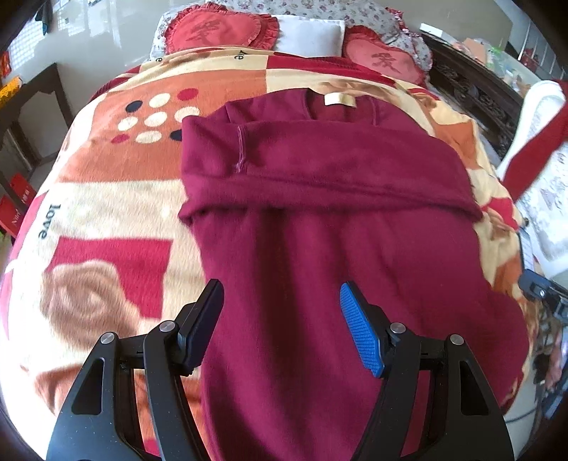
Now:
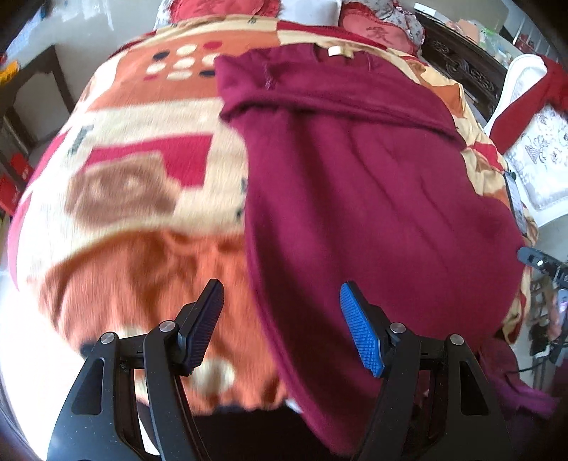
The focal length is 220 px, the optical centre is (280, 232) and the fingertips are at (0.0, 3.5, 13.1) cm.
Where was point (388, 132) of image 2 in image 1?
[389, 225]
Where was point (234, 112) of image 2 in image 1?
[194, 216]
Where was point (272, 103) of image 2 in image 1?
[239, 204]
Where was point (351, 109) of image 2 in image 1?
[346, 197]
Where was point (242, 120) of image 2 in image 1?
[202, 230]
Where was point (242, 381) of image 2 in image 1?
out of view
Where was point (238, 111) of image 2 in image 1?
[197, 215]
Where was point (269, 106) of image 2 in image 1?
[236, 208]
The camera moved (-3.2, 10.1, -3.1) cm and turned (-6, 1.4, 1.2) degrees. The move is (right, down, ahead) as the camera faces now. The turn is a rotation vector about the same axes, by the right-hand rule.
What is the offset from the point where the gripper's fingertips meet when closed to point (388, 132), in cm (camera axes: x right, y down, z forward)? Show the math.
Match in image 1: (389, 225)
Lens distortion: too large to triangulate
Depth by eye ≈ 24.2 cm
Right of the camera ≈ 14.1 cm
Down from the camera ≈ -13.2 cm
Offset = (right, down, depth) - fingertips = (14.1, -13.2, 24.2) - (0.0, 3.5, 13.1) = (14.1, -16.7, 11.1) cm
Between the fingers? no
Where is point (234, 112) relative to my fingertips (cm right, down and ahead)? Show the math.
Match in image 1: (194, 216)
Lens distortion: too large to triangulate
Depth by eye ≈ 21.8 cm
Right of the camera ≈ -5.2 cm
Down from the camera ≈ -13.6 cm
Offset = (right, down, depth) - fingertips = (-5.2, -13.6, 21.8) - (0.0, 3.5, 13.1) = (-5.2, -17.1, 8.7) cm
Between the fingers? no
